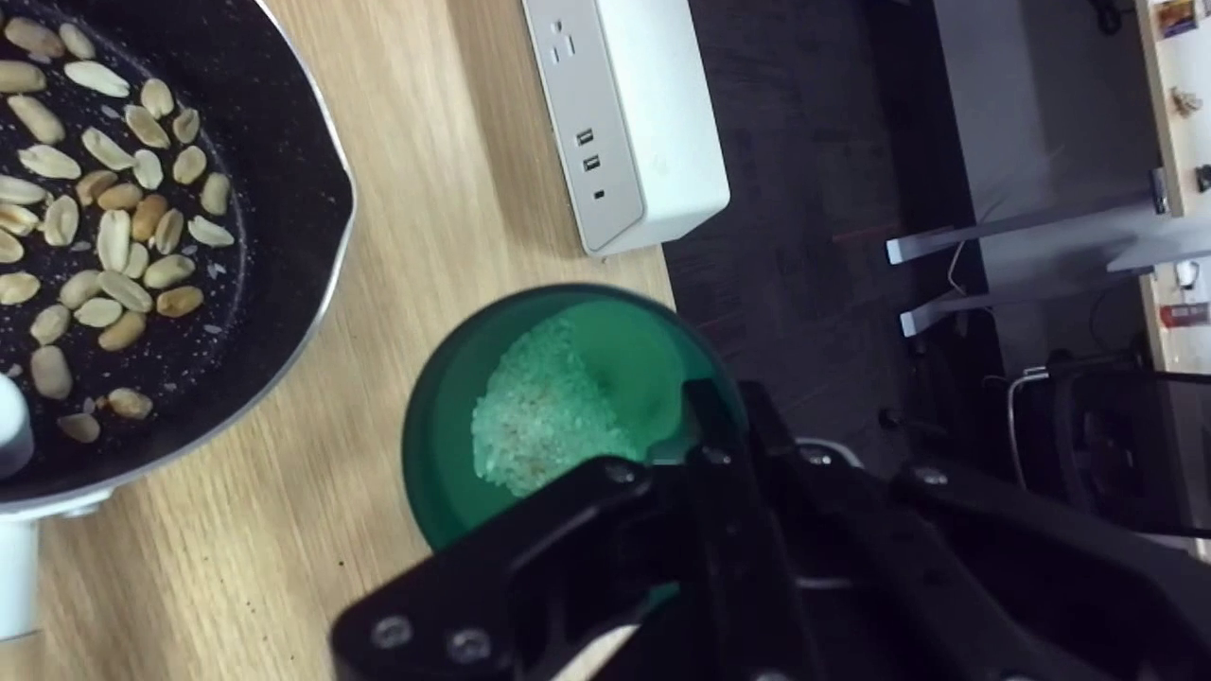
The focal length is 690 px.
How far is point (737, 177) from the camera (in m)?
2.06
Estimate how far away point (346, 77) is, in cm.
30.2
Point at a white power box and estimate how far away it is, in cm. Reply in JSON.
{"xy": [616, 45], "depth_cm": 34.9}
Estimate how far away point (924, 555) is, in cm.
9.3
